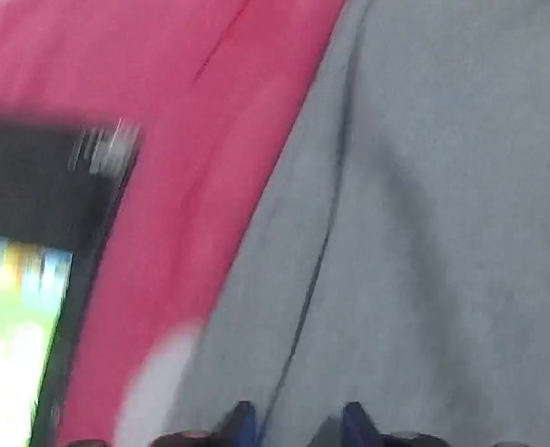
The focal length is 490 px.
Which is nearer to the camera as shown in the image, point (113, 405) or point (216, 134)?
point (113, 405)

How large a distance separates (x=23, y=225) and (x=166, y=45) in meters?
0.131

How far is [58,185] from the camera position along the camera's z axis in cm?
18.3

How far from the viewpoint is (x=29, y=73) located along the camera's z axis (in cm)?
21.6

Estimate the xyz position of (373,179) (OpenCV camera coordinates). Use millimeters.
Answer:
(43, -20, 210)

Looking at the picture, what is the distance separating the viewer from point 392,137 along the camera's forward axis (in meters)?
0.226

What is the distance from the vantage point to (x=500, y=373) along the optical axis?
17.3 centimetres

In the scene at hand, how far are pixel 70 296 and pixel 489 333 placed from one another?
0.162 meters

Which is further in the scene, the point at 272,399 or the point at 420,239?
the point at 420,239

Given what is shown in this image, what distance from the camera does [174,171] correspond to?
20.4cm

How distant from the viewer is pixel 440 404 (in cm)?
16.0

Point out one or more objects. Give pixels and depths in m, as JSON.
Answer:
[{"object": "grey sweatpants", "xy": [425, 218], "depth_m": 0.202}, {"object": "pink floral blanket", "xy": [178, 49], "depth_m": 0.250}]

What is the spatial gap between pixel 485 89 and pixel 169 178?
0.634ft

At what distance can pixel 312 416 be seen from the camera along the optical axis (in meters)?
0.149

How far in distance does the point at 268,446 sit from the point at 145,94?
0.550ft

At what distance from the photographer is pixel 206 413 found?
0.486ft

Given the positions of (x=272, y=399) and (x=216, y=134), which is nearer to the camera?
(x=272, y=399)

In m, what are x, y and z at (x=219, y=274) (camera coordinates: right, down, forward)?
(-0.021, 0.019, 0.182)
